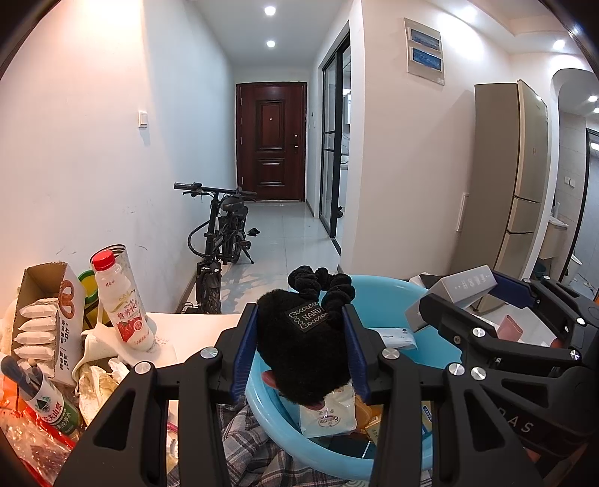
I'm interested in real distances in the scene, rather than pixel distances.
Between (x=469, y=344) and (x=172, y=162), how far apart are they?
1.654 meters

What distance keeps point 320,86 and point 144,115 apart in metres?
2.423

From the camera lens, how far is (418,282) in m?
1.494

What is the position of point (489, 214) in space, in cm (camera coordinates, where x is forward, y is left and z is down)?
(120.1, -135.9, -25.2)

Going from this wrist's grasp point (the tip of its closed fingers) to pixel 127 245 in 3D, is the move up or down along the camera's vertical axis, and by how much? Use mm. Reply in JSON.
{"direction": "up", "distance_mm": 55}

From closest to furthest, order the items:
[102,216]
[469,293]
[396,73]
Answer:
1. [469,293]
2. [102,216]
3. [396,73]

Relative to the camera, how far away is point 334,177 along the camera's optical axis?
2343mm

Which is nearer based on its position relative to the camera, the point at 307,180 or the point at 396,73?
the point at 396,73

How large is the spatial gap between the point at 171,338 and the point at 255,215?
3.081 meters

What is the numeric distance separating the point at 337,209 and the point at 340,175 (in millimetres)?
390

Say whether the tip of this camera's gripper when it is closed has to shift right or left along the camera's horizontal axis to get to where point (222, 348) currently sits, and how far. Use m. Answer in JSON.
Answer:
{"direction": "left", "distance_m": 0.028}

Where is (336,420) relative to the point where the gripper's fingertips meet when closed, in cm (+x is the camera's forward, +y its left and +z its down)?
(4.8, -3.8, 13.2)

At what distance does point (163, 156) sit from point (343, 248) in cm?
147.2

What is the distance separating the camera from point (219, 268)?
3.993ft

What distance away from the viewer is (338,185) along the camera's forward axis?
93.26 inches

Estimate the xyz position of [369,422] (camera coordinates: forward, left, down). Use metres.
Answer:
(0.190, -0.078, 0.188)

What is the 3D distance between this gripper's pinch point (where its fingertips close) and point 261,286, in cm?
169.0

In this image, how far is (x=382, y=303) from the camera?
34.6 cm

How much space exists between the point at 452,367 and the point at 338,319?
60 mm

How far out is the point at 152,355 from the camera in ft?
1.036

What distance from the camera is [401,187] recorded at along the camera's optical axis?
138.0 cm

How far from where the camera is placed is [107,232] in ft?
2.314

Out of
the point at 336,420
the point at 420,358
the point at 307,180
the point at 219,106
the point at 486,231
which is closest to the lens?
the point at 336,420

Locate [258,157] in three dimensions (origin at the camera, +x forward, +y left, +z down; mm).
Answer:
(3588, 669, -1557)

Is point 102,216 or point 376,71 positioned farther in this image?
point 376,71

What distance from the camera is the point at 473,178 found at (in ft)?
4.276

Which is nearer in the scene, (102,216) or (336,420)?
(336,420)
